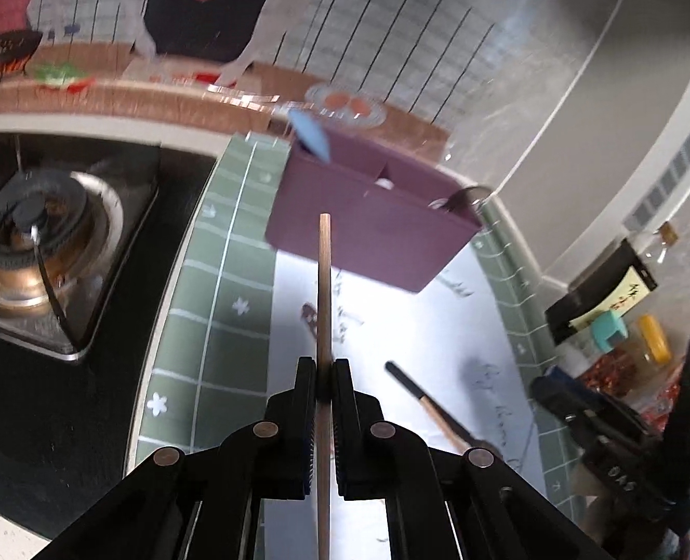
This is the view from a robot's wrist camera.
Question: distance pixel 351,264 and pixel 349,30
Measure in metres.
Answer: 0.302 m

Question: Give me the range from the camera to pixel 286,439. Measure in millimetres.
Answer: 69 mm

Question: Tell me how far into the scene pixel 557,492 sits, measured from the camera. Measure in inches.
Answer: 9.7 in

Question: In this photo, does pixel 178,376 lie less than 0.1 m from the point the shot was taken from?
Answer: No

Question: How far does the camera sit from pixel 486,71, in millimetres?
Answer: 360 mm

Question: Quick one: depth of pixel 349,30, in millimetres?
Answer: 316 mm

